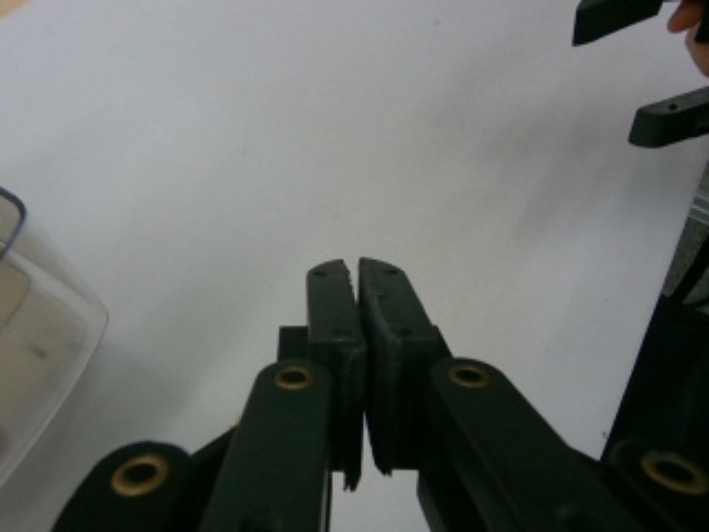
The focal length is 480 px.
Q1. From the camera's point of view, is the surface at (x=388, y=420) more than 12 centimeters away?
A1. no

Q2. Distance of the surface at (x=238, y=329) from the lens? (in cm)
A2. 25.9 centimeters

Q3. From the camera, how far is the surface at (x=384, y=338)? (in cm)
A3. 8.0 centimeters

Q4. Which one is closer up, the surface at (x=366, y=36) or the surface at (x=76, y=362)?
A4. the surface at (x=76, y=362)

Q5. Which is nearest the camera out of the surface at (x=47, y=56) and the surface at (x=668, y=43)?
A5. the surface at (x=47, y=56)

